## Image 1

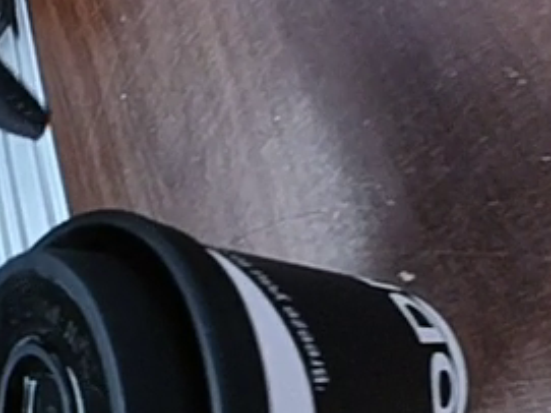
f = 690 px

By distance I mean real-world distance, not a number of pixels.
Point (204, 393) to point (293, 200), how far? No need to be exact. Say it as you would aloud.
one hundred forty-three millimetres
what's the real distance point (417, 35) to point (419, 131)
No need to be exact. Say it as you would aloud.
thirty-two millimetres
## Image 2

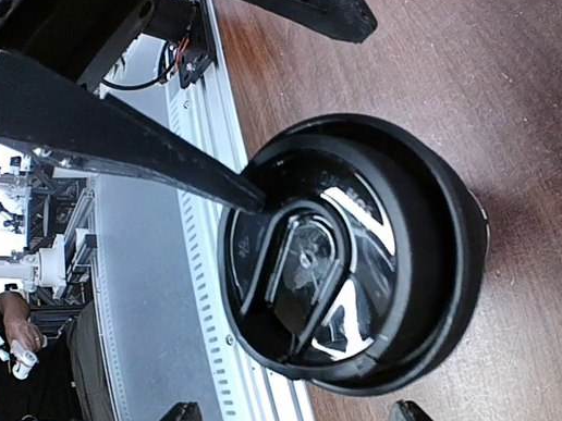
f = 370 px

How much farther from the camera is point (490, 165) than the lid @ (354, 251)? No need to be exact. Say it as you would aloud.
eighty-two millimetres
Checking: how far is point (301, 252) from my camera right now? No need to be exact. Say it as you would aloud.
one hundred eight millimetres
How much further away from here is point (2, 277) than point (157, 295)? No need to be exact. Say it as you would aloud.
three hundred sixty-two millimetres
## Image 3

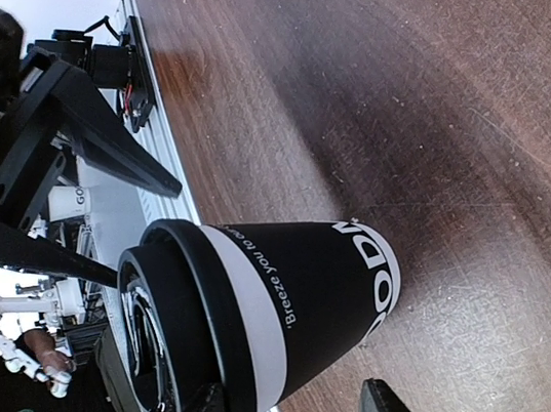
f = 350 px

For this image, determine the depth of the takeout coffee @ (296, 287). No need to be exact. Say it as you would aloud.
one hundred fourteen millimetres
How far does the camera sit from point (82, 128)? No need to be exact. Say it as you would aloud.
one hundred thirty-nine millimetres
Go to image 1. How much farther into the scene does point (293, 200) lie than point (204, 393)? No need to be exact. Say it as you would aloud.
one hundred thirty-nine millimetres
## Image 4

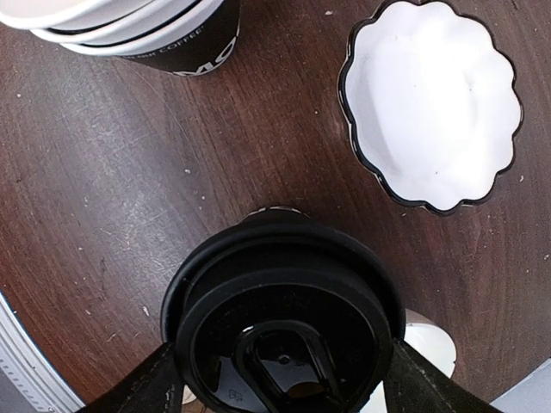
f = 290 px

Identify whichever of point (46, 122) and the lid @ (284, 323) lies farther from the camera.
point (46, 122)
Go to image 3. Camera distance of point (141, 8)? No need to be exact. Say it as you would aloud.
four hundred forty millimetres
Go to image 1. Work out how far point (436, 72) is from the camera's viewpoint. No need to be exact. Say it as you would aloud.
two hundred twelve millimetres
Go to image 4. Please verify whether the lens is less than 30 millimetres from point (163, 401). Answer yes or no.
no
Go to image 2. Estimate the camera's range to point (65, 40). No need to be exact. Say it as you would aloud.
ninety-two millimetres
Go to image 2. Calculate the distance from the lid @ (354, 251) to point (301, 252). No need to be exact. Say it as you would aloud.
nineteen millimetres
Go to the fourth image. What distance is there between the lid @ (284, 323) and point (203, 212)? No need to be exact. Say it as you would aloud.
one hundred thirty-five millimetres
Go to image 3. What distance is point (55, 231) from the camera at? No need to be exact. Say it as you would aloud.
two thousand seven hundred thirty-two millimetres
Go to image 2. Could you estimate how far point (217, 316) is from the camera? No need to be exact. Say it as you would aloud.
three hundred forty-eight millimetres
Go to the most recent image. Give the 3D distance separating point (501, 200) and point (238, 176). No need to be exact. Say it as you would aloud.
two hundred thirty millimetres
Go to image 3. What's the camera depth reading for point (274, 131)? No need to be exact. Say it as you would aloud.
two hundred thirty-five millimetres
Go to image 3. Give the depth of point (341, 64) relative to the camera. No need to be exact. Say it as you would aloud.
one hundred eighty-eight millimetres
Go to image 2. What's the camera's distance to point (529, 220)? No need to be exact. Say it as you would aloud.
one hundred fifty-eight millimetres
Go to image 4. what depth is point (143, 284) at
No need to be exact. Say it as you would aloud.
two hundred thirteen millimetres
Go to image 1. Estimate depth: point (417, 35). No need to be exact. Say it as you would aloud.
two hundred seventeen millimetres
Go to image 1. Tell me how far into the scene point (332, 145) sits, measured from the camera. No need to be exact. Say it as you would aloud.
two hundred thirty-five millimetres
